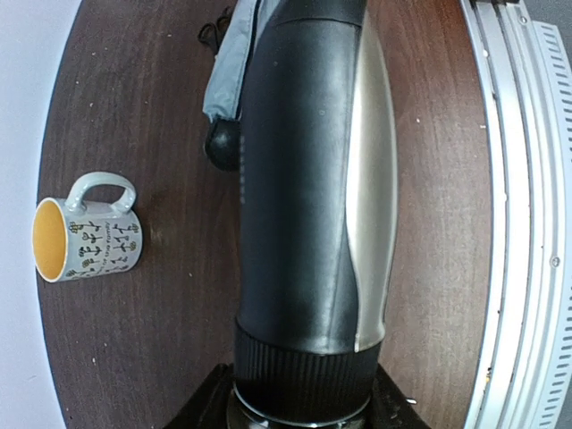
### Tell me the distance from the viewpoint to the spot at x=131, y=41. Measure in millimetres. Number only.
369

### Work out which of the spot at x=394, y=302 and the spot at x=155, y=359 is closer to the camera.
spot at x=394, y=302

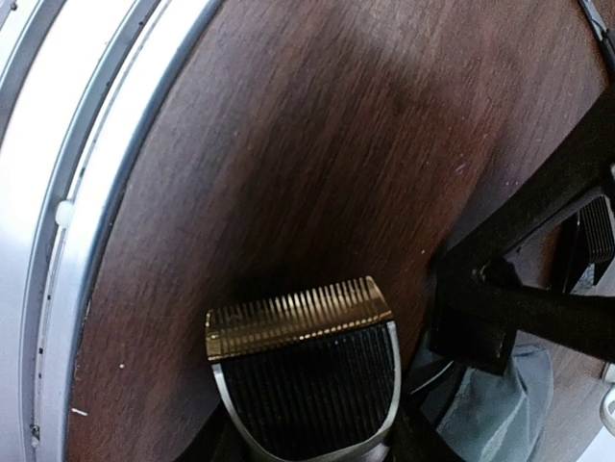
### Tell me the distance from the viewpoint to the spot at x=381, y=149. Measure in millimetres. Number only.
93

